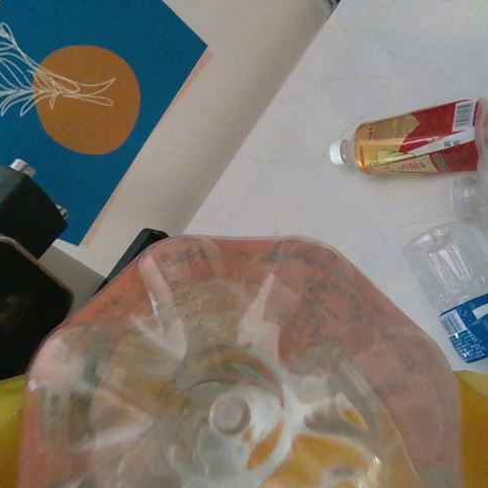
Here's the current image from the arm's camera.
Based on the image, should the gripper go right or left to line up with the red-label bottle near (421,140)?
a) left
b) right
b) right
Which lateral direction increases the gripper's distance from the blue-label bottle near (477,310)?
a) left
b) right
a) left
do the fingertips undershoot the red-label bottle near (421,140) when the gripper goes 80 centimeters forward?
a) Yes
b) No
b) No
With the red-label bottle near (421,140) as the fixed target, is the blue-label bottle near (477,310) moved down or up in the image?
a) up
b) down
a) up
